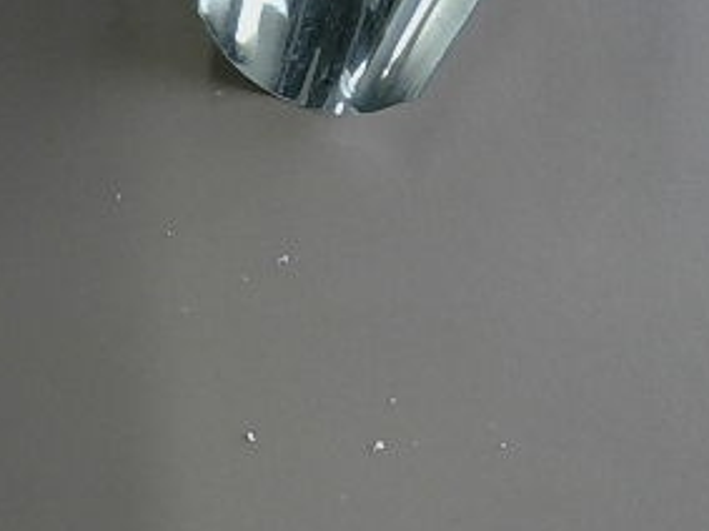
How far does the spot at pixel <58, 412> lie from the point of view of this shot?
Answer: Roughly 349 millimetres
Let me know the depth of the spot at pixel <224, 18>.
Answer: Roughly 323 millimetres
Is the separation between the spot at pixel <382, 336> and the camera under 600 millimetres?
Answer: Yep
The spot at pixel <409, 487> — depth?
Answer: Roughly 352 millimetres
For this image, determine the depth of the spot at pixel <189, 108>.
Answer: Roughly 346 millimetres
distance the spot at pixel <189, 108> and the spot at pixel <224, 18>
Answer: Roughly 34 millimetres
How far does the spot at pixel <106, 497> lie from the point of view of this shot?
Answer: Roughly 350 millimetres
